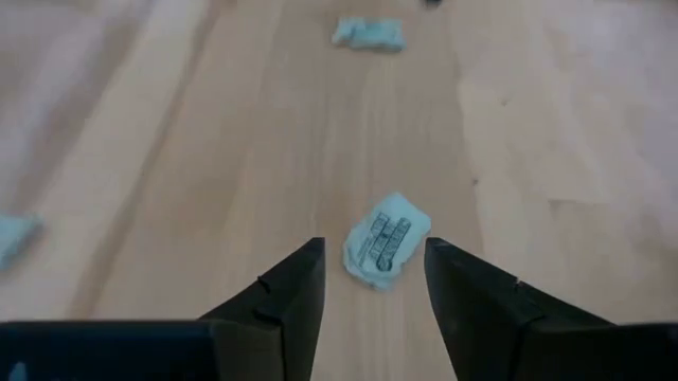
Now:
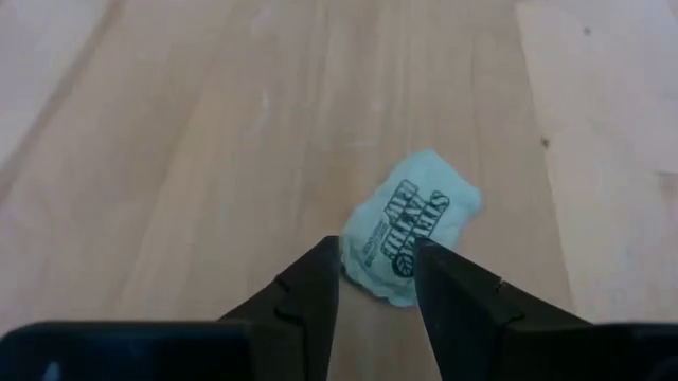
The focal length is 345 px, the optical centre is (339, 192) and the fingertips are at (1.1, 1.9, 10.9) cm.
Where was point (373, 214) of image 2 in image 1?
[362, 233]
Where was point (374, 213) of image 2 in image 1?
[363, 232]
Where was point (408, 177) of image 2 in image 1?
[384, 209]
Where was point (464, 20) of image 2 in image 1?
[421, 96]
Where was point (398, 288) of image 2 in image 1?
[380, 279]
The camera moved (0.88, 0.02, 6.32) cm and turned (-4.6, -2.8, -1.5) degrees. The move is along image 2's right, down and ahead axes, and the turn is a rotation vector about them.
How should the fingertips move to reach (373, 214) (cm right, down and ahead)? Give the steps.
In image 1: (362, 233)
Lens distortion: small
Without the rotation = (362, 233) rotated by (4.6, 2.8, 1.5) degrees = (378, 206)
Disparity in y = 206 − 214 = -8 px, too small to triangulate
Estimated depth ≈ 11.4 cm
Right of the camera = (x − centre x) × depth / focal length = (373 − 339) × 11.4 / 345 = 1.1 cm
Down from the camera = (y − centre y) × depth / focal length = (214 − 192) × 11.4 / 345 = 0.7 cm
Offset = (right, down, depth) − fingertips = (1.1, 0.7, 11.4) − (1.1, 1.9, 10.9) = (0.0, -1.2, 0.5) cm
Between the fingers? maybe
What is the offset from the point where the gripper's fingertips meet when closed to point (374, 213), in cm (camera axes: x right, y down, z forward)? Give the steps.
In image 1: (363, 232)
Lens distortion: small
Without the rotation = (363, 232) rotated by (4.6, 2.8, 1.5) degrees = (379, 205)
Disparity in y = 205 − 213 = -8 px, too small to triangulate
Estimated depth ≈ 11.4 cm
Right of the camera = (x − centre x) × depth / focal length = (374 − 339) × 11.4 / 345 = 1.2 cm
Down from the camera = (y − centre y) × depth / focal length = (213 − 192) × 11.4 / 345 = 0.7 cm
Offset = (right, down, depth) − fingertips = (1.2, 0.7, 11.4) − (1.1, 1.9, 10.9) = (0.1, -1.2, 0.5) cm
Between the fingers? maybe
